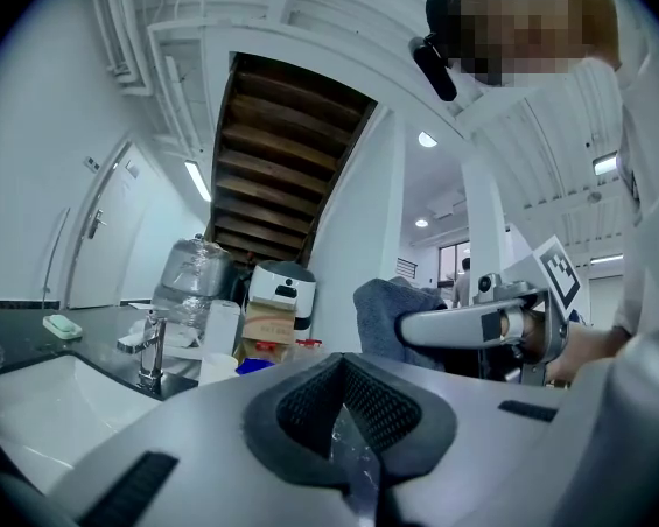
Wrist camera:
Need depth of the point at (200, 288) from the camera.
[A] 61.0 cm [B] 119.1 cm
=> [B] 119.1 cm
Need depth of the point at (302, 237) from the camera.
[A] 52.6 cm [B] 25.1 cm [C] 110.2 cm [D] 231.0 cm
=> [D] 231.0 cm
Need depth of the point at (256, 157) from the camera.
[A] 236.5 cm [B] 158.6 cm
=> [B] 158.6 cm
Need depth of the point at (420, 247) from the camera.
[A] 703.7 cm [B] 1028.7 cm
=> [A] 703.7 cm
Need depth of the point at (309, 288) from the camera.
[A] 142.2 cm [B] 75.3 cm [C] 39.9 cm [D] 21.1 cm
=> [A] 142.2 cm
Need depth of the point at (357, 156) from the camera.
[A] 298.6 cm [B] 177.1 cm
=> [B] 177.1 cm
